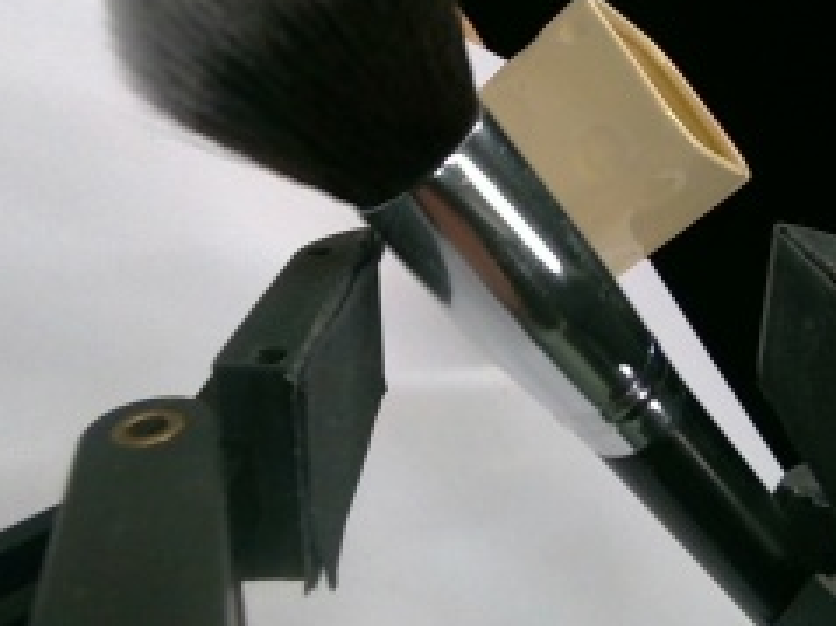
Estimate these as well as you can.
The stiff metal ferrule is approximately 16 mm in width.
The stiff metal ferrule appears at a camera distance of 80 mm.
